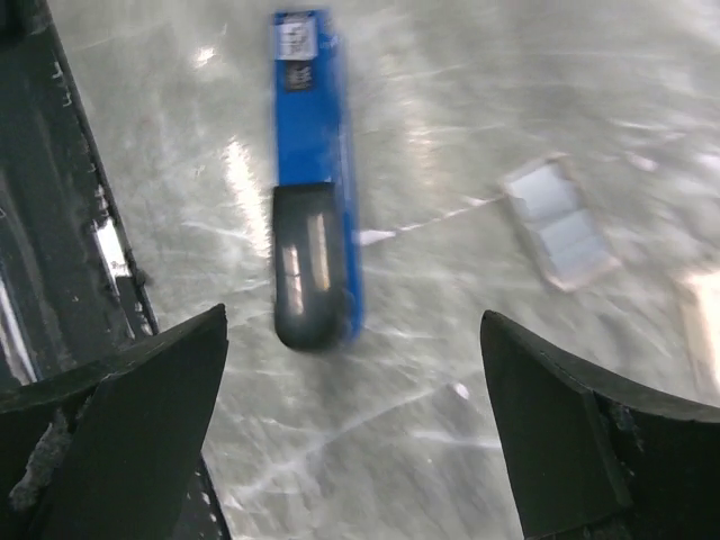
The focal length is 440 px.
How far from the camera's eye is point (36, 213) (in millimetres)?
222

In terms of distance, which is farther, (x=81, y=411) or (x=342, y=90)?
(x=342, y=90)

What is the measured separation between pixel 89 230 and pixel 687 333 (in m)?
0.30

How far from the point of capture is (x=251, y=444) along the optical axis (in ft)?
0.72

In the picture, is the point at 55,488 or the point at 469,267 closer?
the point at 55,488

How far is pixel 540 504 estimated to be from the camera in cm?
10.0

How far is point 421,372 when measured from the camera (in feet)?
0.72

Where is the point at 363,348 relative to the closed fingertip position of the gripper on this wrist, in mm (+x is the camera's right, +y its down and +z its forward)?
(3, 21, 70)

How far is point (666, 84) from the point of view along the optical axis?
0.21 m

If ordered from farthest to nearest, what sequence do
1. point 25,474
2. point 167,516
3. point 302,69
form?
point 302,69 > point 167,516 > point 25,474

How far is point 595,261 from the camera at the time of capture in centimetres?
21.5

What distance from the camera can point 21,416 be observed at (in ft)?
0.21

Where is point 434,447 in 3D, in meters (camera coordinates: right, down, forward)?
(0.033, 0.089, 0.218)

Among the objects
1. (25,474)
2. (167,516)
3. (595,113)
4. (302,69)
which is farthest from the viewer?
(595,113)

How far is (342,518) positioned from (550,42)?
0.26 m

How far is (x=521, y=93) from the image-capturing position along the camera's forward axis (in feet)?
0.71

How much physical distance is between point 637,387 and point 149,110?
236 millimetres

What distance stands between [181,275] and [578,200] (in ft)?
0.66

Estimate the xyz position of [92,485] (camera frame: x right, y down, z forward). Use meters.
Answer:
(-0.049, 0.039, 0.079)

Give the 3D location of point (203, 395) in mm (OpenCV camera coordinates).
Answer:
(-48, 37, 129)

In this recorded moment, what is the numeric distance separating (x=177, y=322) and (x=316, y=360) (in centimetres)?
7.3

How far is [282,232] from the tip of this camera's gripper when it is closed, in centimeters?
4.3

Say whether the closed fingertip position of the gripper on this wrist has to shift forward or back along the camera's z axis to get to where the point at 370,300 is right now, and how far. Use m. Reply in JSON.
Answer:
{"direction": "forward", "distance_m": 0.070}

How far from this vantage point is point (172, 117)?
0.22m

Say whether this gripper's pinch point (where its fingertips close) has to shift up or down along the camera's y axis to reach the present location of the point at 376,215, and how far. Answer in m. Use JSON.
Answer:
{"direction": "up", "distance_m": 0.044}

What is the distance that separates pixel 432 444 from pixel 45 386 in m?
0.17

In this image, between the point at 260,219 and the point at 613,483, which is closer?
the point at 613,483
